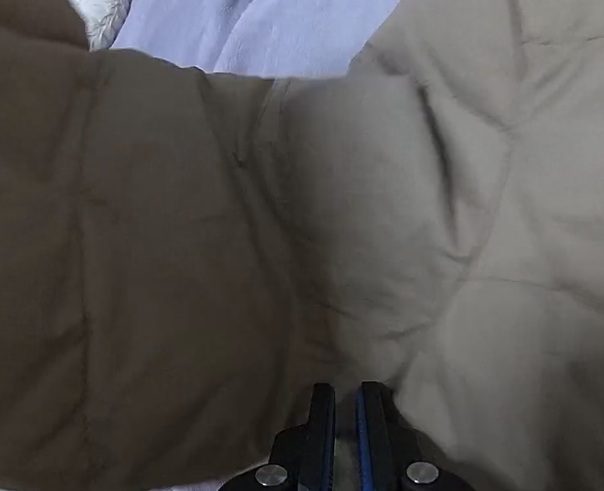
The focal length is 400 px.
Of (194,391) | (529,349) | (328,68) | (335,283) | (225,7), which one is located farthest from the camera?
(225,7)

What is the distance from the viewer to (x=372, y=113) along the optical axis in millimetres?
128

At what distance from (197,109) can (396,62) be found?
0.244 ft

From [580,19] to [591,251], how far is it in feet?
0.237

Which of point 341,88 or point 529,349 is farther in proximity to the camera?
point 341,88

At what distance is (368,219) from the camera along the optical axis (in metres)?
0.122

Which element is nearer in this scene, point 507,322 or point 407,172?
point 507,322

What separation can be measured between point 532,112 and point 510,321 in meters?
0.060

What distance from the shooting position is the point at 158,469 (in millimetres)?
104

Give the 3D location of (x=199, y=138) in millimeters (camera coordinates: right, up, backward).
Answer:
(-36, 38, -134)

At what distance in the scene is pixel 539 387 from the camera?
0.079 metres

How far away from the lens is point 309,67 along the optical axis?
8.61 inches

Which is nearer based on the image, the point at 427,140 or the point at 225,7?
the point at 427,140

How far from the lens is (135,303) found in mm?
105

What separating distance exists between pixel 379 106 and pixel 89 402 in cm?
12.5

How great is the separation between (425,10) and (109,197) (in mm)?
132

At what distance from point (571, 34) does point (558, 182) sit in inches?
1.97

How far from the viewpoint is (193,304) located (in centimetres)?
11.5

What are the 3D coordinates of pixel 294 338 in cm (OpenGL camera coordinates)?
(-0.3, -3.2, -13.7)

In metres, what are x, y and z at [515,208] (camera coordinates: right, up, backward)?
(0.055, 0.011, -0.095)

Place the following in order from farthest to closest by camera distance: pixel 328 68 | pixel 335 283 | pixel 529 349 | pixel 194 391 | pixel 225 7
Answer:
pixel 225 7 → pixel 328 68 → pixel 335 283 → pixel 194 391 → pixel 529 349

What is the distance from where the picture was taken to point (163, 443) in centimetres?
10.4

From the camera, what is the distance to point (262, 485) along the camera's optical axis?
0.071 meters
